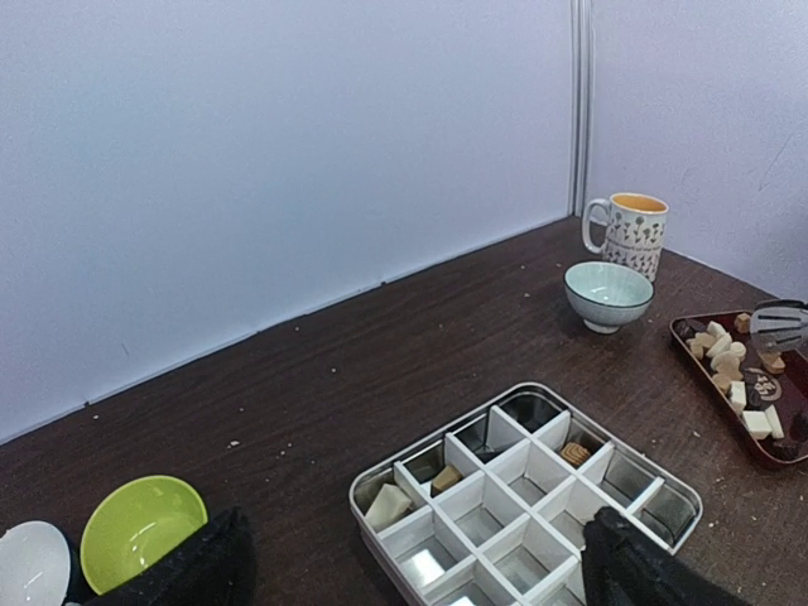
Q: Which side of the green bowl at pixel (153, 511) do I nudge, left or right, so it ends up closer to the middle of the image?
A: Left.
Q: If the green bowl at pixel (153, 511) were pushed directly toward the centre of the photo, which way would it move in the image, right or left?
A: Right.
